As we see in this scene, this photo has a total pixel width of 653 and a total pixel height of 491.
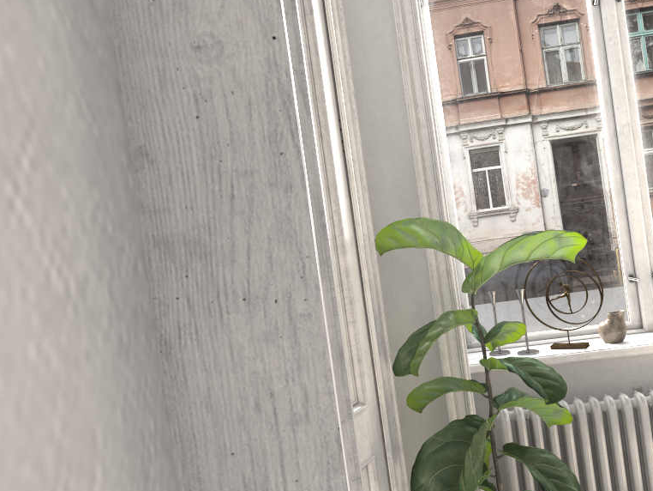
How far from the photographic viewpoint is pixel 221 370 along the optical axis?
228 mm

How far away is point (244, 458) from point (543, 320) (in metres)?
3.62

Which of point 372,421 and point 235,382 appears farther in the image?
point 372,421

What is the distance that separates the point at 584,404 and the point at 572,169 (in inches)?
42.9

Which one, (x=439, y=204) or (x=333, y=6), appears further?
(x=439, y=204)

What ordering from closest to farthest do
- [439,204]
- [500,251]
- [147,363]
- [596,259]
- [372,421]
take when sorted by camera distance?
[147,363] → [372,421] → [500,251] → [439,204] → [596,259]

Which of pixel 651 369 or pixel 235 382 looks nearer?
pixel 235 382

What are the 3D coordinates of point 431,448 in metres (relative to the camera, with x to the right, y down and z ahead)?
(0.35, 0.68, 2.59)

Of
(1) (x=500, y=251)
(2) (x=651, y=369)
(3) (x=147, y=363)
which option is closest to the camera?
(3) (x=147, y=363)

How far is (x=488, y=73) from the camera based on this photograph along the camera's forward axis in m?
3.65

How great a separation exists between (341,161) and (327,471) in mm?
2267

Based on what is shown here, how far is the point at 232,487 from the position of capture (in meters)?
0.23

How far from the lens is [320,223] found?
131 cm

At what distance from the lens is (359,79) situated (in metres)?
3.19

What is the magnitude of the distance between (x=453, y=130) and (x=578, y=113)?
1.90 ft

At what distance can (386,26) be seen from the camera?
125 inches

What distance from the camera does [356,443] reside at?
133 cm

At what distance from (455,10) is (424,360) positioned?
1672 mm

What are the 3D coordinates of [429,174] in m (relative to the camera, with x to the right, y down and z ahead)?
(0.43, -0.29, 3.18)

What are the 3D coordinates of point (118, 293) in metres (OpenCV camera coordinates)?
(-0.06, 0.01, 0.20)

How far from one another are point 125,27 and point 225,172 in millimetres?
53

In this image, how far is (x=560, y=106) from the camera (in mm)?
3634

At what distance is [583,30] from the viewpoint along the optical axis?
361 centimetres
